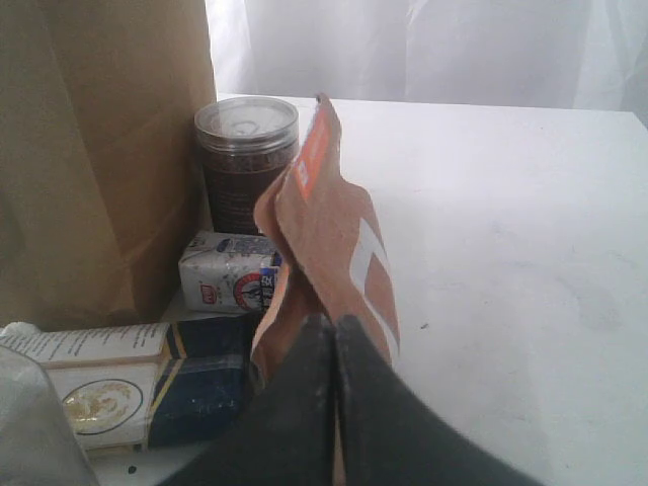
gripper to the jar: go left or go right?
left
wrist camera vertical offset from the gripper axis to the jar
0.009 metres up
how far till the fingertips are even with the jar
0.244 metres
